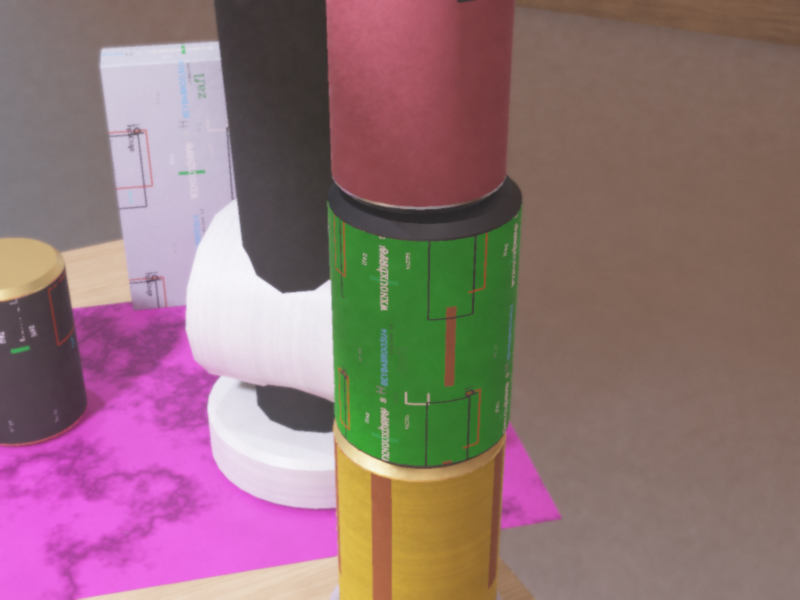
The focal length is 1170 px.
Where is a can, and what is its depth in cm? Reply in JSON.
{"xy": [417, 527], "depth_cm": 48.4}
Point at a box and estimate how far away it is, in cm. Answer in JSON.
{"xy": [166, 160], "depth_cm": 80.5}
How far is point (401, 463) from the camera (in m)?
0.465
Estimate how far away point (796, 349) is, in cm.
207.4
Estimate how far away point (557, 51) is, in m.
3.483
